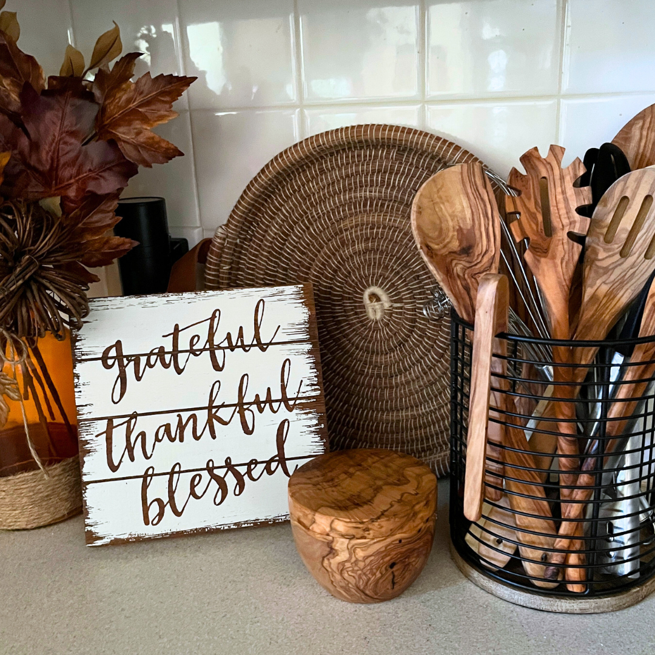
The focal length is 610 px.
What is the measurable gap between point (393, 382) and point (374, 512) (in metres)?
0.23

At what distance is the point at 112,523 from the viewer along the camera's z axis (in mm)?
625

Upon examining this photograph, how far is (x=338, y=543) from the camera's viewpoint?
0.50 metres

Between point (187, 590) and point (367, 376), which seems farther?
point (367, 376)

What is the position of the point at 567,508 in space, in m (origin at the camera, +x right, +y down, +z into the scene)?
(0.21, 0.15, 0.52)

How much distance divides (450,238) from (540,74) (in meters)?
0.30

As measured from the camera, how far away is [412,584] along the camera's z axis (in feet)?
1.81

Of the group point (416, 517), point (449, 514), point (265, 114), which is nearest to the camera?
point (416, 517)

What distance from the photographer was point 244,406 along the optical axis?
65 cm

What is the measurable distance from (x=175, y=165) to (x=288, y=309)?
0.27m

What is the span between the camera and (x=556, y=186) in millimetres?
523

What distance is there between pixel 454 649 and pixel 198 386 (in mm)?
341

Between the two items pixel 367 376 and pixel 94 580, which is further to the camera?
pixel 367 376

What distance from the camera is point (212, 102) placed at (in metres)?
0.75

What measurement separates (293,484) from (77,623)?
0.22 metres

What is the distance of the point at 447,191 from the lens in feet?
1.67

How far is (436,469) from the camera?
2.39 feet

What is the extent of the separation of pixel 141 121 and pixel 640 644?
0.64 metres

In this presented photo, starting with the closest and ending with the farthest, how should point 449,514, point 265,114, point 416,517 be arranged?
point 416,517 < point 449,514 < point 265,114

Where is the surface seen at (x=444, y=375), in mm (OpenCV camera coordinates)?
(135, 55, 708)

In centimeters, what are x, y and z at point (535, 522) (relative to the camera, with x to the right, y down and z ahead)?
(18, 17, 53)

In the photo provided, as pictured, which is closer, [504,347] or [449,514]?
[504,347]

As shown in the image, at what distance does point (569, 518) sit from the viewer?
0.52m
